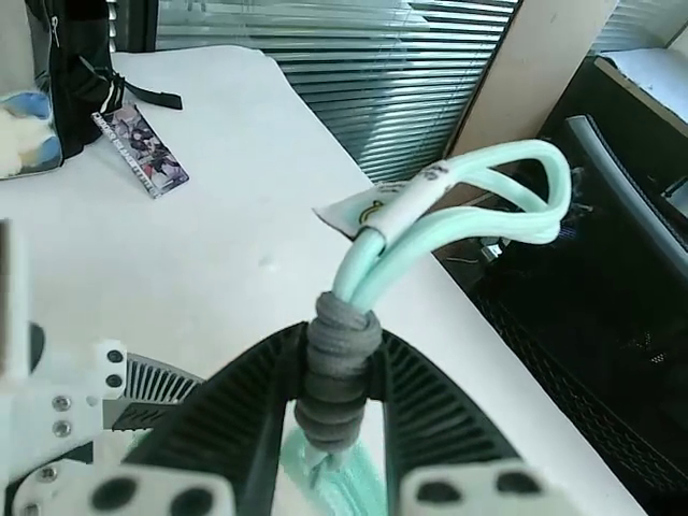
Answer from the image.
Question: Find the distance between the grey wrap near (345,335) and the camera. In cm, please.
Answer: Roughly 12.3 centimetres from the viewpoint.

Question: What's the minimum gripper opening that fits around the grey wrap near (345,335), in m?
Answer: 0.016 metres or so.

